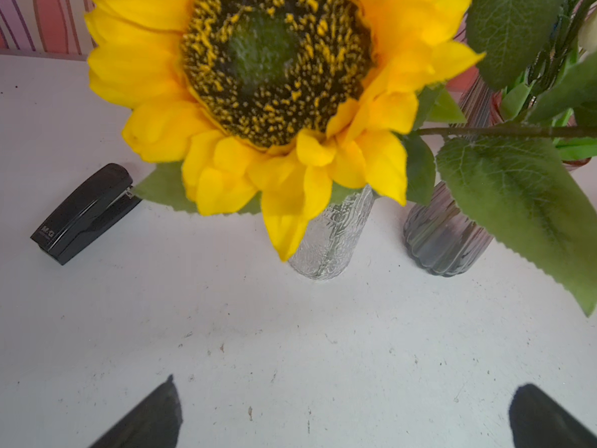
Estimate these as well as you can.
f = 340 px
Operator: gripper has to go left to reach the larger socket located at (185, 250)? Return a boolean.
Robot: not in the image
Operator: Find the black stapler. Give the pixel, then the depth in cm.
Robot: (84, 213), 33 centimeters
